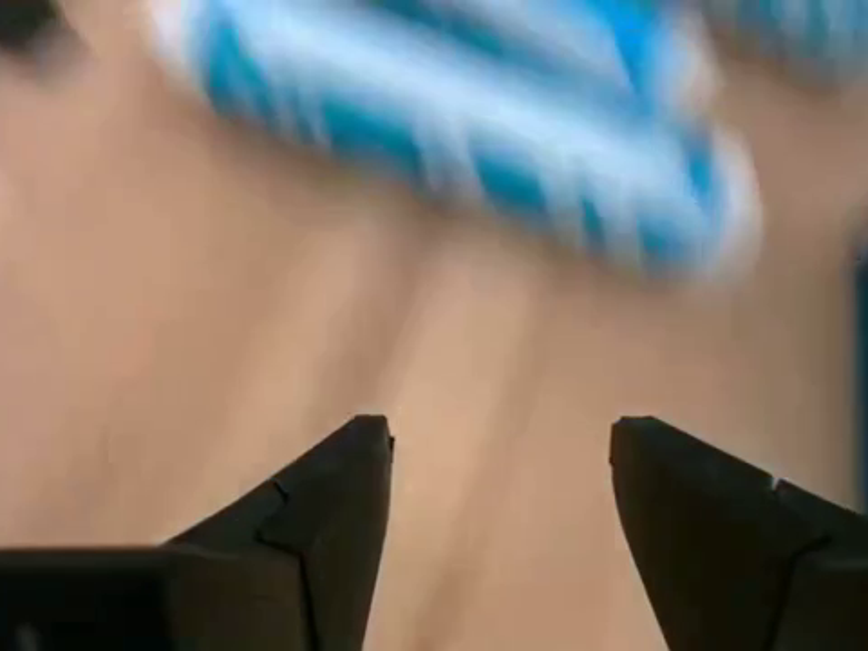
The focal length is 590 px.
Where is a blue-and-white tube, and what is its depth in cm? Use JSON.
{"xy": [346, 78], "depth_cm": 20.8}
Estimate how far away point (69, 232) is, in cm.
19.2
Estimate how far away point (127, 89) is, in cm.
21.2
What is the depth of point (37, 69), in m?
0.208
